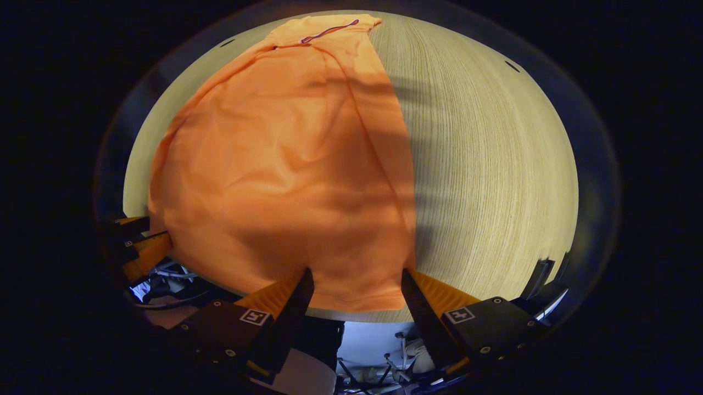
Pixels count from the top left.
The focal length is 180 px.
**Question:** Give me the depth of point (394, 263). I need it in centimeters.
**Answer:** 14.4

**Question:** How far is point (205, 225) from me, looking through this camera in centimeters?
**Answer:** 13.9

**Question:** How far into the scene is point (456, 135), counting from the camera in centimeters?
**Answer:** 14.3

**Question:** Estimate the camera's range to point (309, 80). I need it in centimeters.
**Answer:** 13.7

